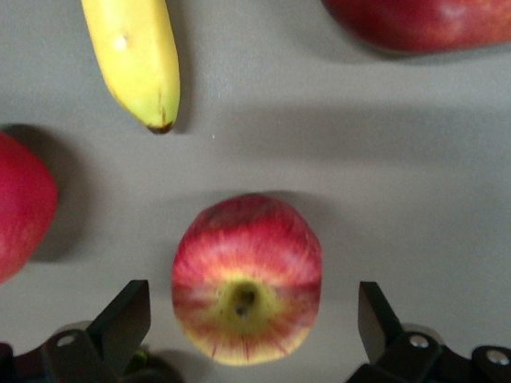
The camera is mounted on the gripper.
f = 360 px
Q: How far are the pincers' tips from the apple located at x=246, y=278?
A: 3.1 centimetres
